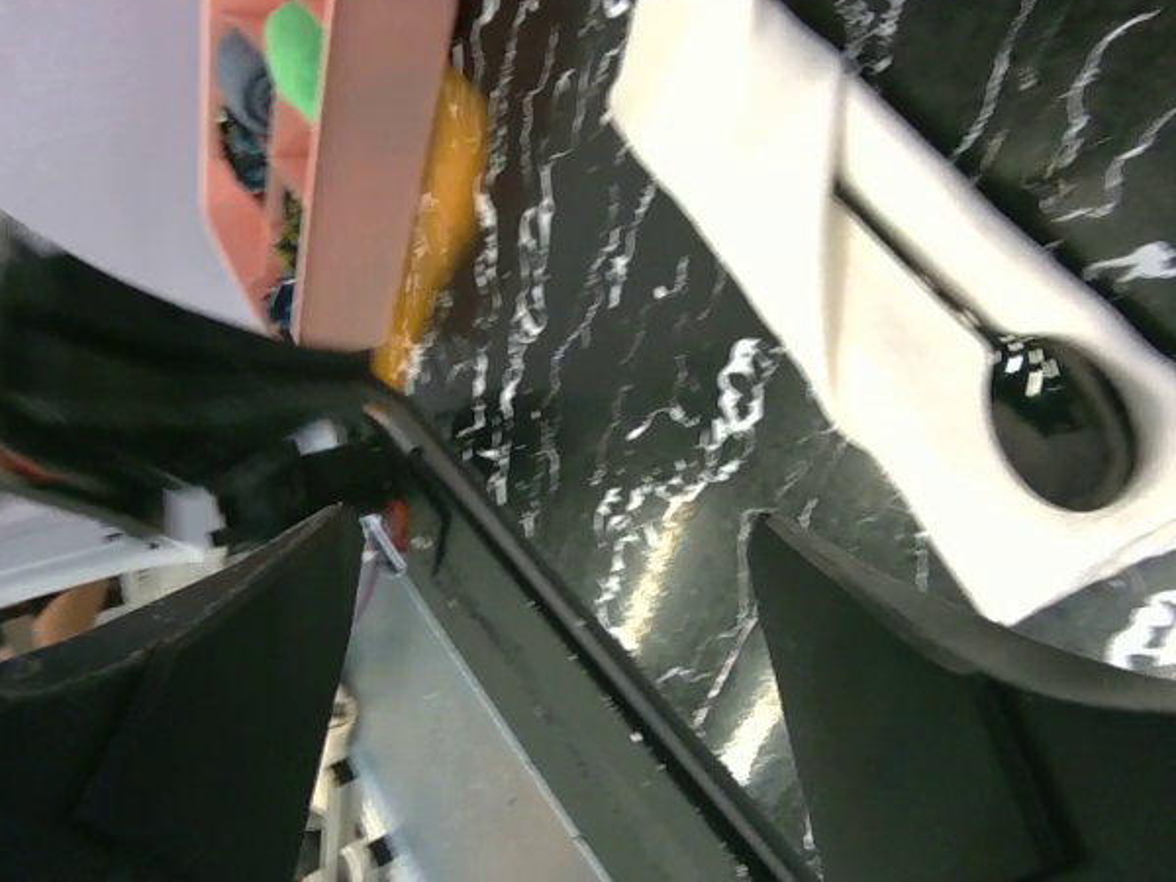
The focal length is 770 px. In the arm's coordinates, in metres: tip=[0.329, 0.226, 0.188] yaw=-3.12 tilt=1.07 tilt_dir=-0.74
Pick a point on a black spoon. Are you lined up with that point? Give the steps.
Black spoon: at (1065, 432)
Spot straight below the gripper: (953, 409)
Error right in the picture ≈ 0.035 m
Error up in the picture ≈ 0.000 m
Picture right, in the arm's axes = (cos(yaw), sin(yaw)) = (cos(-3.12), sin(-3.12)) = (-1.000, -0.022)
Picture up, in the arm's axes = (-sin(yaw), cos(yaw)) = (0.022, -1.000)
Move = error right × picture right + error up × picture up = 0.035 × (-1.000, -0.022) + 0.000 × (0.022, -1.000) = (-0.035, -0.001) m
New position = tip + move = (0.329, 0.226) + (-0.035, -0.001) = (0.294, 0.225) m
Distance to move = √((-0.035)² + (-0.001)²) = 0.035 m
Lined up (within 0.02 m)? 0.035 ≥ 0.02, so no
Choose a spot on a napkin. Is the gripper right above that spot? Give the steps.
Napkin: at (741, 112)
Spot straight below the gripper: (953, 409)
Error right in the picture ≈ -0.078 m
Error up in the picture ≈ 0.098 m
Picture right, in the arm's axes = (cos(yaw), sin(yaw)) = (cos(-3.12), sin(-3.12)) = (-1.000, -0.022)
Picture up, in the arm's axes = (-sin(yaw), cos(yaw)) = (0.022, -1.000)
Move = error right × picture right + error up × picture up = -0.078 × (-1.000, -0.022) + 0.098 × (0.022, -1.000) = (0.080, -0.096) m
New position = tip + move = (0.329, 0.226) + (0.080, -0.096) = (0.409, 0.130) m
Distance to move = √(0.080² + (-0.096)²) = 0.125 m
Lined up (within 0.02 m)? 0.125 ≥ 0.02, so no
